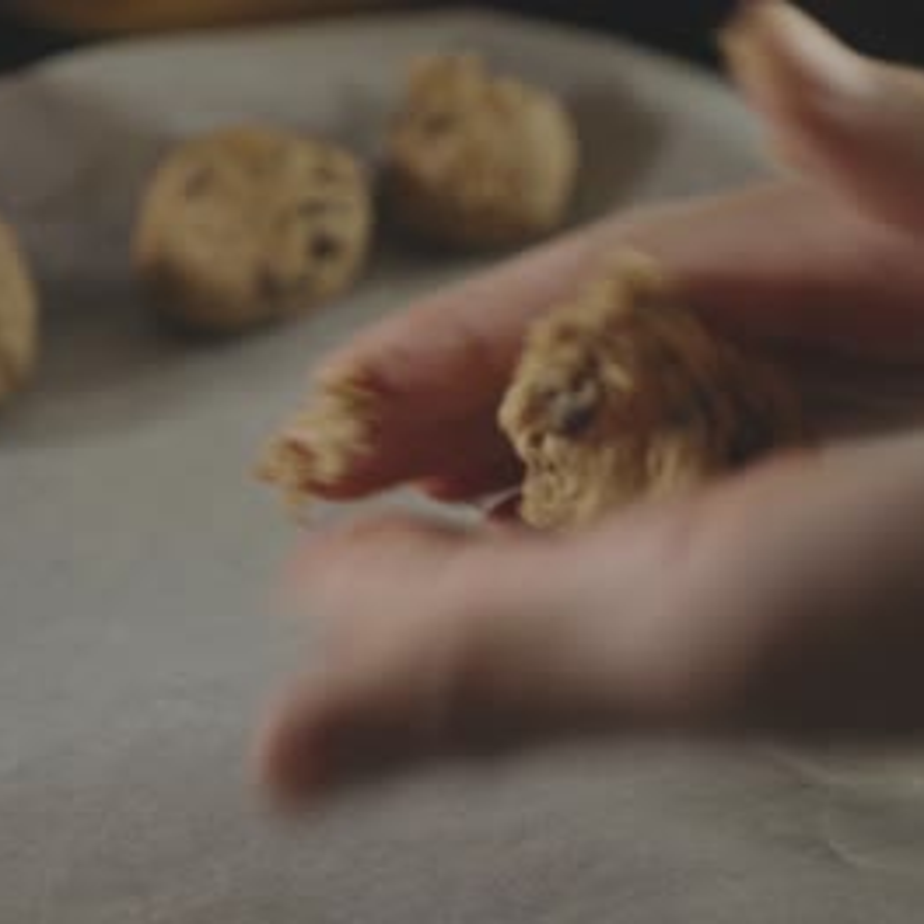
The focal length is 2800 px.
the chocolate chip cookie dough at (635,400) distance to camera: 40.4 cm
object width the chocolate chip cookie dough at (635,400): 4.0 cm
